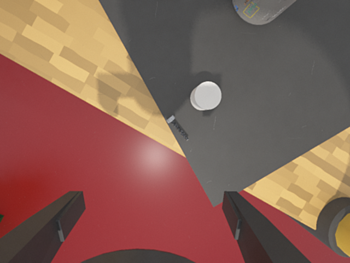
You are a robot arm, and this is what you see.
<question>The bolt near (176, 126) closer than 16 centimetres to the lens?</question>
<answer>no</answer>
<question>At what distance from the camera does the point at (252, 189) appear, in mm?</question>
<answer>Maybe 244 millimetres.</answer>
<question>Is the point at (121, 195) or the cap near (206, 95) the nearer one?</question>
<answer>Looks like the cap near (206, 95).</answer>
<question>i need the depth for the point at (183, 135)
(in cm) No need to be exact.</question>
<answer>It's about 22 centimetres away.</answer>
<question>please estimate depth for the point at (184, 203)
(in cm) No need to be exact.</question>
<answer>I'd estimate 109 centimetres.</answer>
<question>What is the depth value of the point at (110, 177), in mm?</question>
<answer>It's about 1023 millimetres away.</answer>
